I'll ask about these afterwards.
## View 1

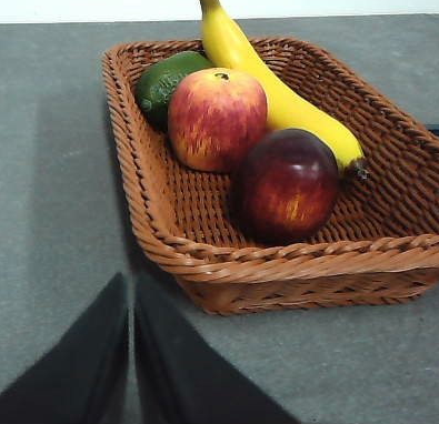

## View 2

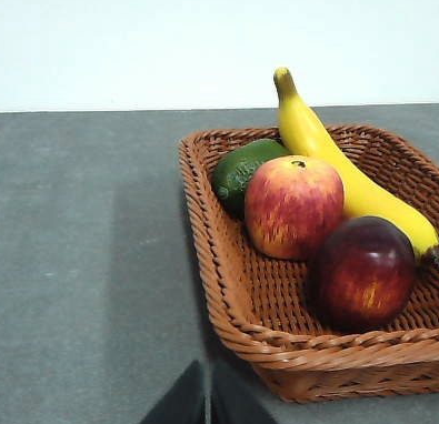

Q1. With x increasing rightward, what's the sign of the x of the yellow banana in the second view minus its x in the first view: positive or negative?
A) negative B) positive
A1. B

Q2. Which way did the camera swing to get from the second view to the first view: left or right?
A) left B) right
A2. B

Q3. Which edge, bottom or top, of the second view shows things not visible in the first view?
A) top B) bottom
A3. A

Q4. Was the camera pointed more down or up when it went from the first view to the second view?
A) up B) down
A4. A

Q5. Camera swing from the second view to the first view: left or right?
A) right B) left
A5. A

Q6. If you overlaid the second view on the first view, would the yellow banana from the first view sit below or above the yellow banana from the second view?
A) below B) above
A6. B

